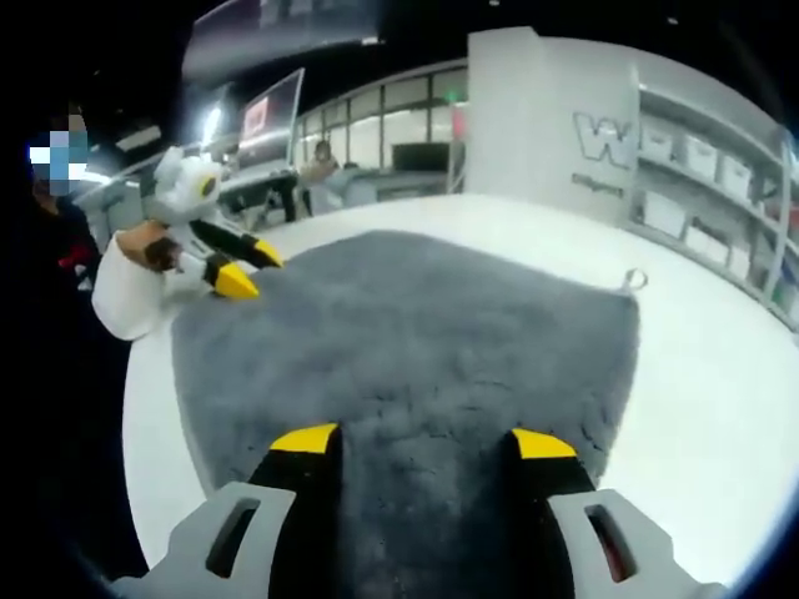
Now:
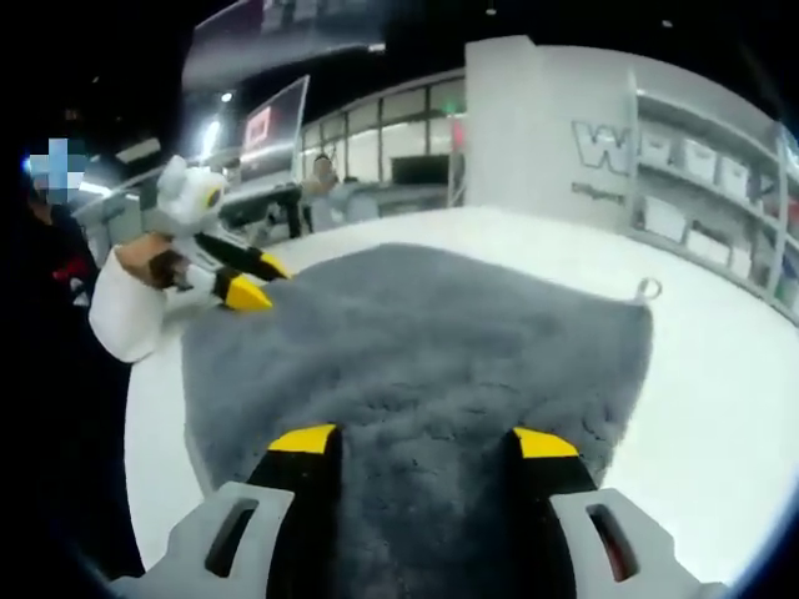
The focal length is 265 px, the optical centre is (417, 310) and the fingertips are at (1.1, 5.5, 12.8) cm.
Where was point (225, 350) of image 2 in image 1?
[216, 338]
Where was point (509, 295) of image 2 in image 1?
[495, 283]
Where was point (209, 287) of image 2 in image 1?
[199, 274]
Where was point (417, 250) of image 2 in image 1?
[407, 237]
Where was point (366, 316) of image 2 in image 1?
[357, 305]
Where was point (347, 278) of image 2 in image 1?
[338, 266]
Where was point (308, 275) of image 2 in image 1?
[300, 262]
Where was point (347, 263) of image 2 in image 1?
[338, 250]
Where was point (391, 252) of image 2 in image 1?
[381, 239]
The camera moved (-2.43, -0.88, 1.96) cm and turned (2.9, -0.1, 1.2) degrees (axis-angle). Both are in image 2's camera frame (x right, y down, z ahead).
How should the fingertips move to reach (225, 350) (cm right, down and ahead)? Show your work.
In image 1: (216, 338)
Lens distortion: too large to triangulate
Estimated depth ~ 16.7 cm
Right of the camera ~ -15.1 cm
Down from the camera ~ 3.1 cm
Offset = (right, down, depth) - fingertips = (-15.1, 3.1, 16.7) - (1.1, 5.5, 12.8) = (-16.2, -2.4, 3.9) cm
Would closing now pinch that exact spot? no
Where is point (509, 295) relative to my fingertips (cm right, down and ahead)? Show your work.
In image 1: (495, 283)
Lens distortion: too large to triangulate
Estimated depth ~ 22.9 cm
Right of the camera ~ 8.4 cm
Down from the camera ~ -1.4 cm
Offset = (right, down, depth) - fingertips = (8.4, -1.4, 22.9) - (1.1, 5.5, 12.8) = (7.3, -6.9, 10.1) cm
Would closing now pinch that exact spot? no
